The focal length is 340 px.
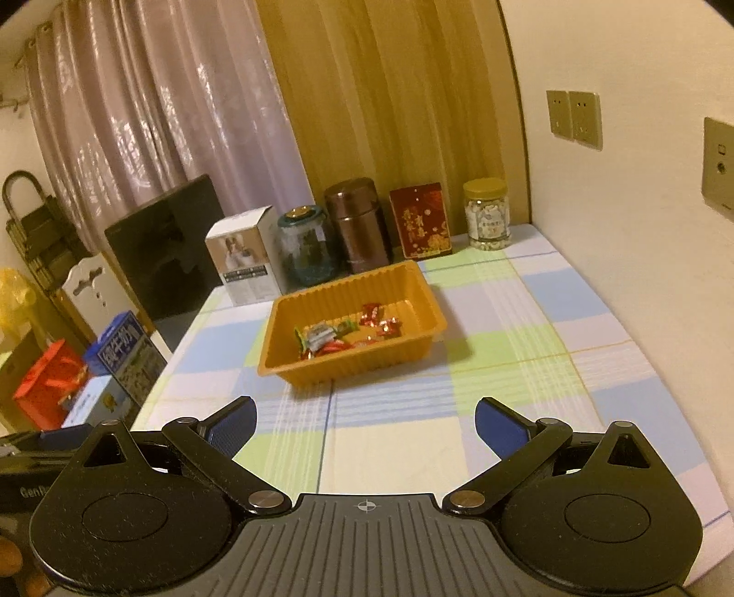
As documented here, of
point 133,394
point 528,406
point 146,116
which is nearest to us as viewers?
point 528,406

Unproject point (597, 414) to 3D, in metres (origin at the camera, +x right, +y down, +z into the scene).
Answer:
(0.286, 0.119, 0.342)

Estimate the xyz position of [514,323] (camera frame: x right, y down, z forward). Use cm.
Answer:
(23.8, 0.8, 51.7)

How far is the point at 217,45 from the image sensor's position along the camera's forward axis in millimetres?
1117

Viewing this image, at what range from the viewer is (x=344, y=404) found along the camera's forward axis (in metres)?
0.48

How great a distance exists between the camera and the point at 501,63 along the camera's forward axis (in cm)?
55.4

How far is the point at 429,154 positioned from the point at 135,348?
1050 mm

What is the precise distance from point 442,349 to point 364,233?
12.52 inches

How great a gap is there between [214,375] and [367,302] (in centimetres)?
32.2

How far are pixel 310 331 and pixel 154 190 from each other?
1.59 meters

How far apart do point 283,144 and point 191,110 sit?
1.815 ft

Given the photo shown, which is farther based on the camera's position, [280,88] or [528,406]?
[280,88]

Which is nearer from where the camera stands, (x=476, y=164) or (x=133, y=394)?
(x=476, y=164)

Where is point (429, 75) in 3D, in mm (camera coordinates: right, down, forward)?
(134, -514, 586)

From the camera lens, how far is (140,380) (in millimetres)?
942

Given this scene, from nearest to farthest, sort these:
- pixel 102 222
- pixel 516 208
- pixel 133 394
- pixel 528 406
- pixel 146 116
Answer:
pixel 528 406 < pixel 516 208 < pixel 133 394 < pixel 146 116 < pixel 102 222

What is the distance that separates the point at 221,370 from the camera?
60.3 cm

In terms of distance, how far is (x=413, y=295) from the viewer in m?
0.62

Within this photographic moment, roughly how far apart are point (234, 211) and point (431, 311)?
1.51 meters

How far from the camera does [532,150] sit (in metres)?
0.64

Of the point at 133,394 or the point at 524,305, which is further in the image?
the point at 133,394

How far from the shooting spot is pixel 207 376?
597 millimetres

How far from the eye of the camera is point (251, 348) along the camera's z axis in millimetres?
638
